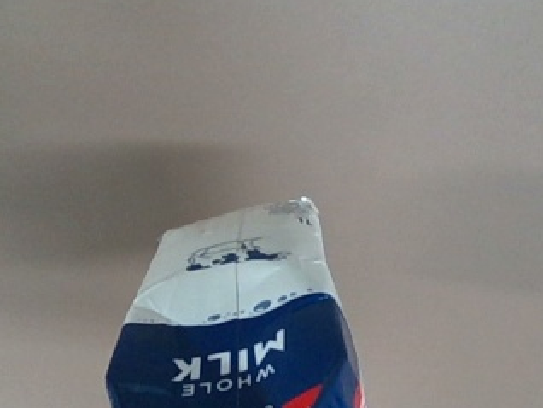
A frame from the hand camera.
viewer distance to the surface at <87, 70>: 18.5 in
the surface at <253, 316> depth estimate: 5.8 in
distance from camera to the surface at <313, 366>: 5.5 in
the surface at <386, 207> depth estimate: 19.7 in
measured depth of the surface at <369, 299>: 20.9 in
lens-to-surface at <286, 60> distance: 18.3 in
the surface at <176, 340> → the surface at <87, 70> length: 14.4 in
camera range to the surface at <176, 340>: 5.7 in
